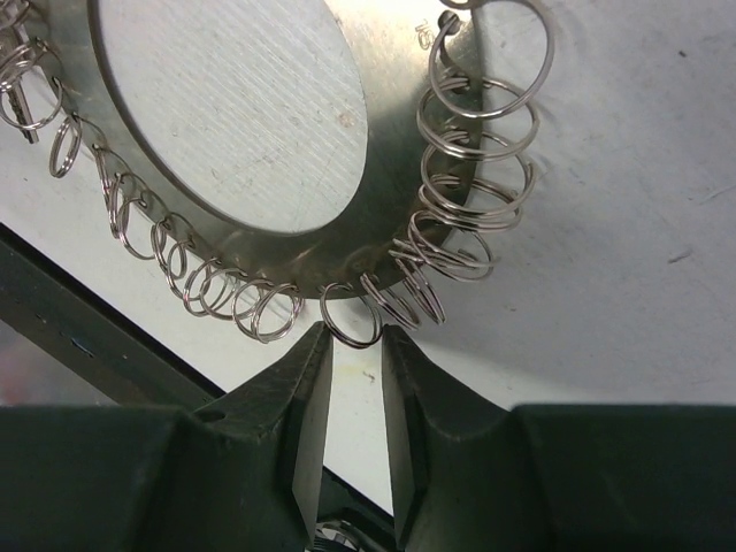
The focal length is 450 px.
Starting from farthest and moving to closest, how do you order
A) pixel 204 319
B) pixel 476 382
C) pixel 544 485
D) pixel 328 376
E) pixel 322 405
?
pixel 204 319 > pixel 476 382 > pixel 328 376 > pixel 322 405 > pixel 544 485

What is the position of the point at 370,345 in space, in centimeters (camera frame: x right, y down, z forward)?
(0.2, 2.6, 16.6)

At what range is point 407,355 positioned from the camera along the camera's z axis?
0.108 m

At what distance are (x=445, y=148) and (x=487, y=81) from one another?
0.055ft

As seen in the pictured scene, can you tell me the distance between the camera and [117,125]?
14.7cm

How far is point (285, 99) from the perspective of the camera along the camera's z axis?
114mm

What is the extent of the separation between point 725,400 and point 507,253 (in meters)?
0.068

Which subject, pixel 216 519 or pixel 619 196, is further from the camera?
pixel 619 196

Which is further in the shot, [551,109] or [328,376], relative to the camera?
[328,376]

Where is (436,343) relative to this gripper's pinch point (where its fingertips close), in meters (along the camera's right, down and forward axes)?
(0.026, 0.004, 0.000)

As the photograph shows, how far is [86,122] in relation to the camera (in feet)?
0.499

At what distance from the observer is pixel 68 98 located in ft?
0.484

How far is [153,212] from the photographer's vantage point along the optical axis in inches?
6.62

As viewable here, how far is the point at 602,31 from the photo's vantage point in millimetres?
78

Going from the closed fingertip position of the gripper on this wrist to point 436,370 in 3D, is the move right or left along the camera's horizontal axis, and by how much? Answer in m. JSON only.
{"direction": "right", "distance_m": 0.018}

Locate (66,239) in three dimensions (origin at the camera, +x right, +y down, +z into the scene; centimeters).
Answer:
(-14.7, -1.7, 21.9)

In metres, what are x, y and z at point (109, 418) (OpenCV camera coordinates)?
(-0.018, 0.010, 0.032)

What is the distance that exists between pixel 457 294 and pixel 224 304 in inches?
4.07

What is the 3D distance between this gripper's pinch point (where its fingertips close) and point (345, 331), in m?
0.020

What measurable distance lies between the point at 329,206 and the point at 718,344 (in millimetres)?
104

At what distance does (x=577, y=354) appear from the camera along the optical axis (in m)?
0.126

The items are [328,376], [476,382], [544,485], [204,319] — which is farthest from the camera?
[204,319]

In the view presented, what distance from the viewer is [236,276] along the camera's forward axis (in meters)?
0.170

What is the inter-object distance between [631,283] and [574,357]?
3.1 centimetres

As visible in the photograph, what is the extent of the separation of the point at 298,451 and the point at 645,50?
0.290 feet

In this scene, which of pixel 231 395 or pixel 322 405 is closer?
pixel 231 395

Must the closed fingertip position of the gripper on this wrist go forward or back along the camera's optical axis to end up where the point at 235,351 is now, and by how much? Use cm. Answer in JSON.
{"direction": "forward", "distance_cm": 6.8}
